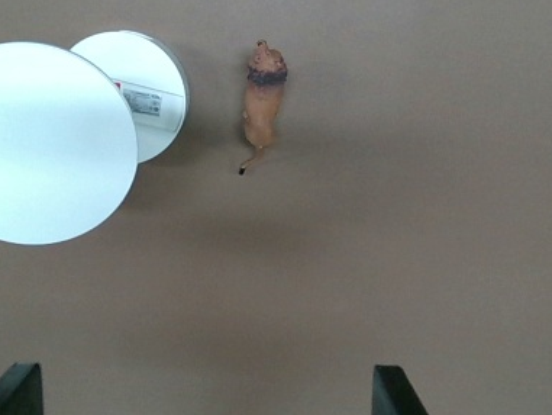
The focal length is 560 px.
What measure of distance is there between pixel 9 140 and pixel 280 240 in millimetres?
315

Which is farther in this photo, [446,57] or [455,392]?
[455,392]

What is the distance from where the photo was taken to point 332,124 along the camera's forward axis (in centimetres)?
53.0

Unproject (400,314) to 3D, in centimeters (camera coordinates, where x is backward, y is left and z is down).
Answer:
(-60.1, -12.9, 11.0)

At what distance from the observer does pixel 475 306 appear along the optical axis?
603 mm

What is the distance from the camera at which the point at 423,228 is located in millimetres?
571

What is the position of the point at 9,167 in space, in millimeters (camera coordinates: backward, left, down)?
(-302, 148, -22)

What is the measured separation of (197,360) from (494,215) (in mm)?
339

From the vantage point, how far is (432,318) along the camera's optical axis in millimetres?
605

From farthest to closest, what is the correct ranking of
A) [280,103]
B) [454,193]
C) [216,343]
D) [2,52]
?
1. [216,343]
2. [454,193]
3. [280,103]
4. [2,52]

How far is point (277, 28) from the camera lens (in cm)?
49.8

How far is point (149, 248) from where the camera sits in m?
0.559

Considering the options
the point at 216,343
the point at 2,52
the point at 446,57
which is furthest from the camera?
the point at 216,343

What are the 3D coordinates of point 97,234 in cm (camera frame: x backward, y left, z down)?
(-55.0, 17.7, 2.6)

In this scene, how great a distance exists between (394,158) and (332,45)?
124 millimetres

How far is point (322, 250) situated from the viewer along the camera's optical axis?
0.571 meters

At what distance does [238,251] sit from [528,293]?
0.999ft

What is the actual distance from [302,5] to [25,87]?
283 millimetres

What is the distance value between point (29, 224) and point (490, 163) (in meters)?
0.425

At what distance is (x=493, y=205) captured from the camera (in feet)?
1.863

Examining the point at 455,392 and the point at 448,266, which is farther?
the point at 455,392

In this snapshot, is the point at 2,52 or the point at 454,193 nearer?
the point at 2,52

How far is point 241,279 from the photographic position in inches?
22.69
